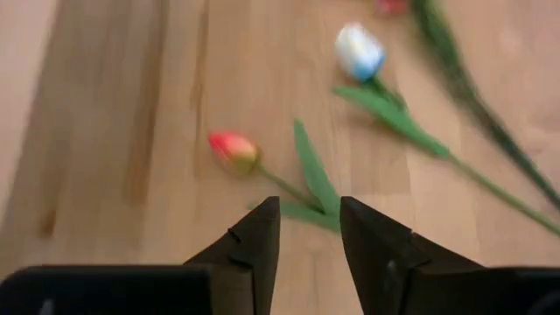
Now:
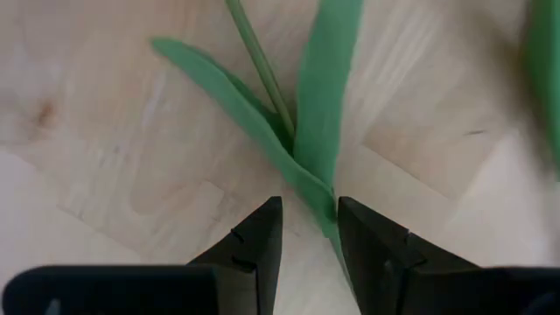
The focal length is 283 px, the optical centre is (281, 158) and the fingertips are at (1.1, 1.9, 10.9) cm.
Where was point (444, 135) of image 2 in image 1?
[382, 170]
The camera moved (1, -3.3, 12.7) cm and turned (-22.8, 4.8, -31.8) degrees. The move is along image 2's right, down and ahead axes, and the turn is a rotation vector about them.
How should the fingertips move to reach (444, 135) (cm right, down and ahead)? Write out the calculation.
In image 1: (382, 170)
Lens distortion: small
With the camera's turn undone = (382, 170) rotated by (22.8, -4.8, 31.8) degrees = (368, 107)
Shift in x = 368 - 444 = -76 px
Pixels from centre = 368 - 281 = 87 px
Depth = (focal length * move right - pixels from centre * move ahead) / shift = (283 * 1 - 87 * 12.7) / (-76) = (283 - 1104.9) / (-76) = -821.9 / (-76) = 10.8 cm
Right of the camera = (x - centre x) * depth / focal length = (444 - 281) * 10.8 / 283 = 6.2 cm
Down from the camera = (y - centre y) * depth / focal length = (135 - 158) * 10.8 / 283 = -0.9 cm
Offset = (right, down, depth) - fingertips = (6.2, -0.9, 10.8) - (1.1, 1.9, 10.9) = (5.1, -2.8, -0.1) cm
Between the fingers? no
